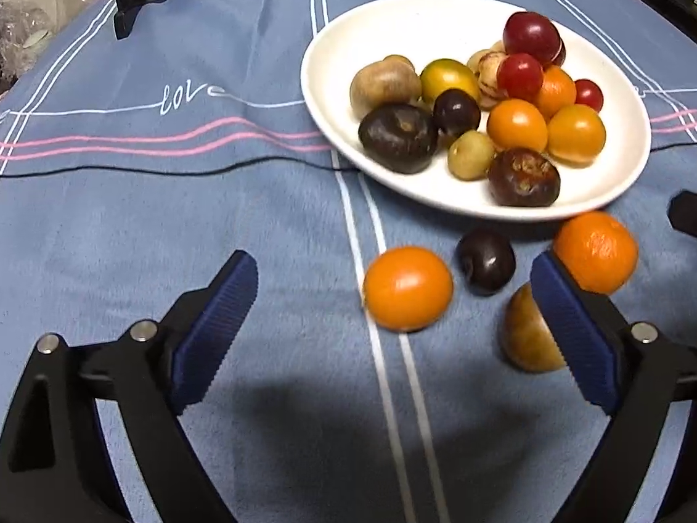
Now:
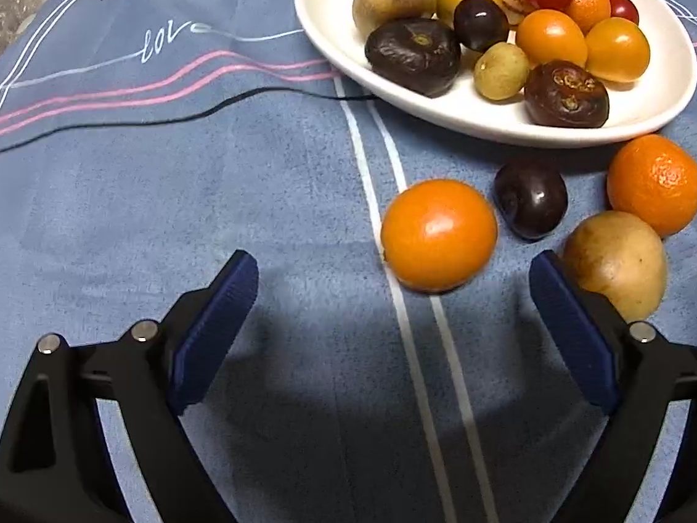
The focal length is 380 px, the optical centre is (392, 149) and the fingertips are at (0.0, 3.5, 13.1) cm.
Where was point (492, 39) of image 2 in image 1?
[464, 127]
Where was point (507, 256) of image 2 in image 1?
[463, 307]
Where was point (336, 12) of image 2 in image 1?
[334, 89]
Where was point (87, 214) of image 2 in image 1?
[110, 247]
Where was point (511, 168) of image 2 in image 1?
[470, 239]
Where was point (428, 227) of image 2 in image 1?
[399, 282]
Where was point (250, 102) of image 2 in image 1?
[260, 168]
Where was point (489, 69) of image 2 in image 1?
[459, 154]
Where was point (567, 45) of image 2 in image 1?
[529, 133]
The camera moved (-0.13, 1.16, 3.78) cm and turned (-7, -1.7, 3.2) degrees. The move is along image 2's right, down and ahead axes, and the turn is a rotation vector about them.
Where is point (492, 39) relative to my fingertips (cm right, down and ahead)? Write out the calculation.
Match in image 1: (464, 127)
Lens distortion: too large to triangulate
Depth by eye ≈ 17.0 cm
Right of the camera ≈ 4.7 cm
Down from the camera ≈ -5.2 cm
From the fingertips = (right, down, depth) - fingertips = (4.7, -5.2, 17.0) - (0.0, 3.5, 13.1) = (4.7, -8.7, 3.9) cm
Is that point where the fingertips would close? no
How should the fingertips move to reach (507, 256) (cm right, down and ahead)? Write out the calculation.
Match in image 1: (463, 307)
Lens distortion: small
Corrected for the turn = (463, 307) rotated by (7, 1.7, -3.2) degrees = (479, 251)
Disparity in x = 479 - 507 = -28 px
Pixels from centre = 479 - 392 = 87 px
Depth = (focal length × move right - pixels from centre × move ahead) / disparity = (380 × (-0.13) - 87 × 3.78) / (-28) = (-49.4 - 328.86) / (-28) = -378.26 / (-28) = 13.5 cm
Right of the camera ≈ 4.4 cm
Down from the camera ≈ 4.1 cm
From the fingertips = (right, down, depth) - fingertips = (4.4, 4.1, 13.5) - (0.0, 3.5, 13.1) = (4.4, 0.6, 0.4) cm
Is that point where the fingertips would close? maybe
